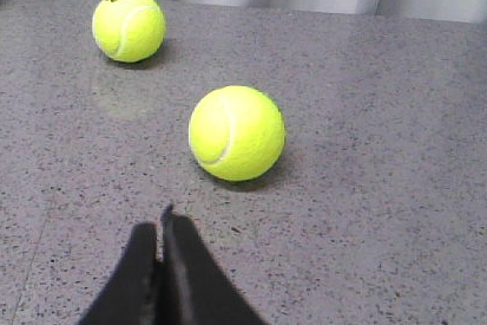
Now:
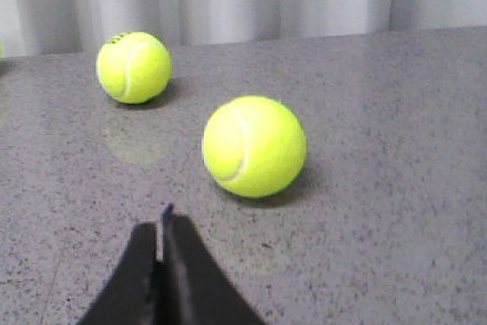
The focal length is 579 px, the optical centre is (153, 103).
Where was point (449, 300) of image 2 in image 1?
[388, 304]
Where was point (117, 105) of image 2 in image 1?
[108, 61]
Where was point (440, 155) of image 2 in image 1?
[403, 158]
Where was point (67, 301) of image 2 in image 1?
[51, 262]
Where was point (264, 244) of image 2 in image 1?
[234, 228]
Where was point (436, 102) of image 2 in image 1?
[408, 101]
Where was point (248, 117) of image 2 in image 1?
[236, 110]
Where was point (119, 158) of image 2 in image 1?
[107, 121]
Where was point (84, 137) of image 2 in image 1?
[74, 92]
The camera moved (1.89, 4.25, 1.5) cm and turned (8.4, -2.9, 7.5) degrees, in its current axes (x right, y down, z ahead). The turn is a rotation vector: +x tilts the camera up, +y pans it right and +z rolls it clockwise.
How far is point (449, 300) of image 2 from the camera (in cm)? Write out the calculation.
Same point in image 1: (388, 304)
Lens distortion: small
Corrected for the turn = (388, 304) rotated by (-8.4, 2.9, -7.5) degrees = (471, 373)
Disparity in y = 373 - 300 = 73 px
Pixels from centre = 373 - 103 = 270 px
Depth = (focal length · move down - pixels from centre · move ahead) / disparity = (579 · 4.25 - 270 · 1.5) / 73 = (2460.75 - 405) / 73 = 2055.75 / 73 = 28.2 cm
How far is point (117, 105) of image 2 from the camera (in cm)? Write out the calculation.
Same point in image 1: (108, 61)
Lens distortion: small
Corrected for the turn = (108, 61) rotated by (-8.4, 2.9, -7.5) degrees = (138, 150)
Disparity in y = 150 - 105 = 45 px
Pixels from centre = 150 - 103 = 47 px
Depth = (focal length · move down - pixels from centre · move ahead) / disparity = (579 · 4.25 - 47 · 1.5) / 45 = (2460.75 - 70.5) / 45 = 2390.25 / 45 = 53.1 cm
